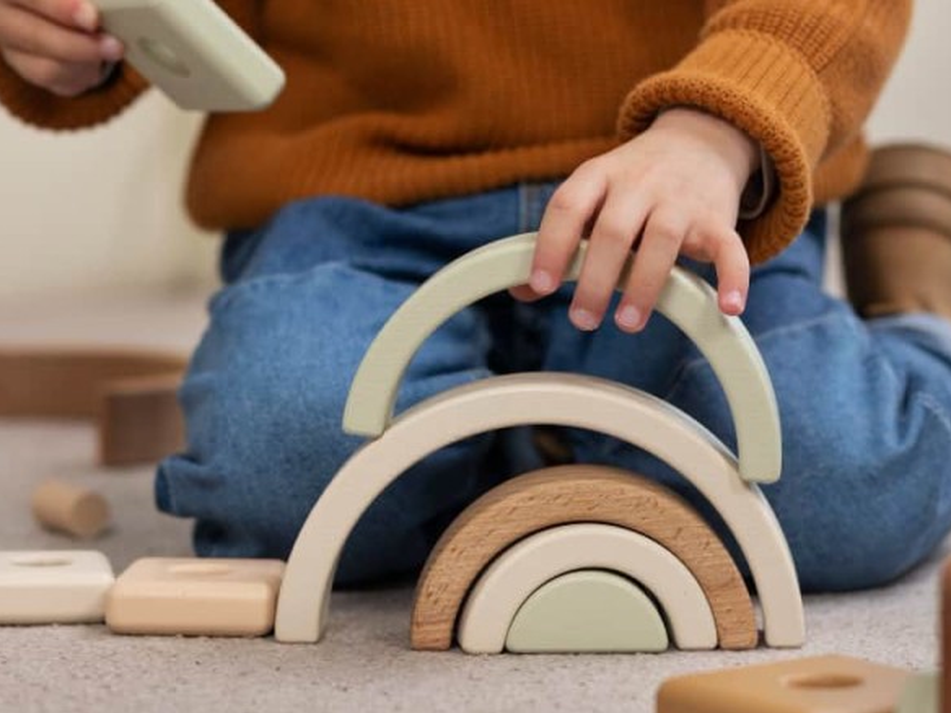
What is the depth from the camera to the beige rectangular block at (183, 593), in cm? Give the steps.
Edges: (107, 594), (277, 597)
Actual size across the line of sight: about 5.5 cm
Size in pixels = sqrt((277 - 107)^2 + (597 - 594)^2) = 170 px
Focal length: about 2780 px
Distance = focal length * actual size / size in pixels = 2780 * 5.5 / 170 = 89.9 cm
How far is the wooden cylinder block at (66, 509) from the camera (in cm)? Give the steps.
Edges: (30, 499), (111, 521)
Actual size across the line of sight: about 3.3 cm
Size in pixels = sqrt((111 - 30)^2 + (521 - 499)^2) = 84 px
Distance = focal length * actual size / size in pixels = 2780 * 3.3 / 84 = 109.2 cm
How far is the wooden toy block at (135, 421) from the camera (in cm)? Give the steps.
Edges: (140, 376), (140, 465)
Actual size across the line of sight: about 4.0 cm
Size in pixels = 465 - 376 = 89 px
Distance = focal length * actual size / size in pixels = 2780 * 4.0 / 89 = 124.9 cm
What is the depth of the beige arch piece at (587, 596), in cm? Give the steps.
Edges: (458, 619), (714, 616)
Actual size across the line of sight: about 8.0 cm
Size in pixels = sqrt((714 - 458)^2 + (619 - 616)^2) = 256 px
Distance = focal length * actual size / size in pixels = 2780 * 8.0 / 256 = 86.9 cm
